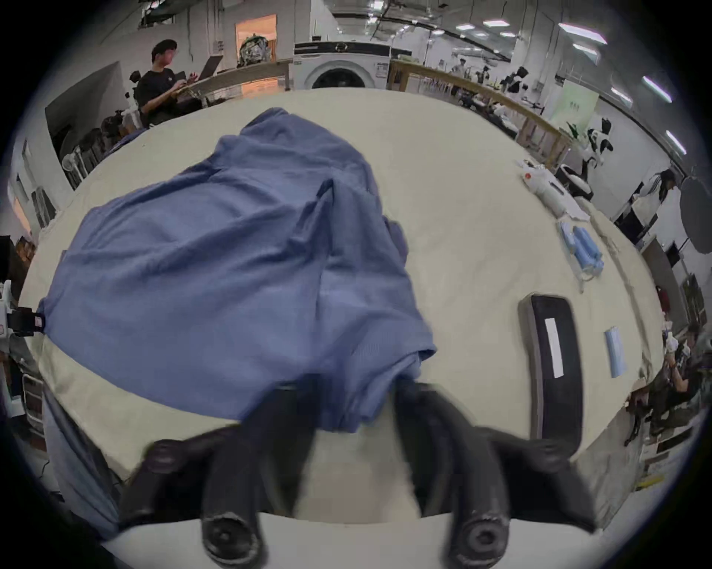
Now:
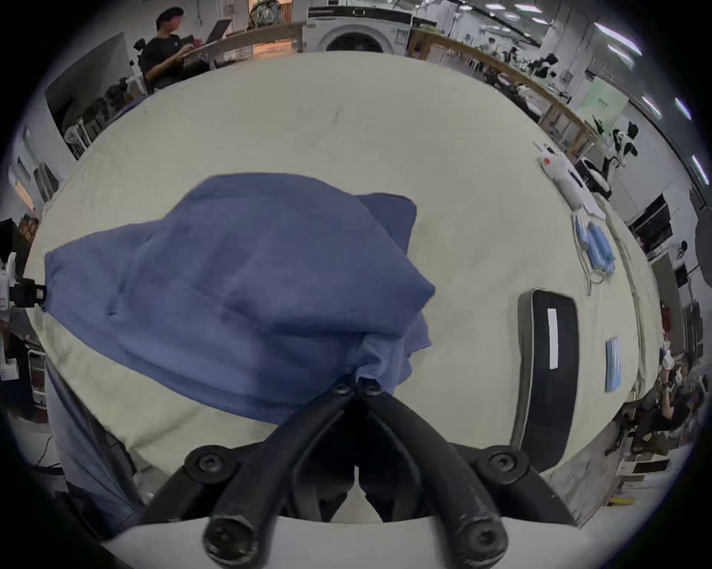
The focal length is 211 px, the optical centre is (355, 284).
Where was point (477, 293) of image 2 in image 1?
[476, 302]
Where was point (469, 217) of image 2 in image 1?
[460, 235]
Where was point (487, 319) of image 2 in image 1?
[488, 325]
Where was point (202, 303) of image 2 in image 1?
[215, 330]
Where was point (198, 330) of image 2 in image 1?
[212, 355]
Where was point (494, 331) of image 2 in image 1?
[497, 335]
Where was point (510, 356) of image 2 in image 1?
[516, 356]
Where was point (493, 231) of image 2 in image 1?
[483, 245]
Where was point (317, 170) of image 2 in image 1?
hidden
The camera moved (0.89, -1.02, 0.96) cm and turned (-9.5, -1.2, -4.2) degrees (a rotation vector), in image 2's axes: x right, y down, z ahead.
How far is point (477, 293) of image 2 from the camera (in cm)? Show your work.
In image 1: (476, 302)
Lens distortion: too large to triangulate
Depth by eye ≈ 14.1 cm
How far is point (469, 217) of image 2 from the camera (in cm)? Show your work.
In image 1: (460, 235)
Lens distortion: too large to triangulate
Depth by eye ≈ 16.6 cm
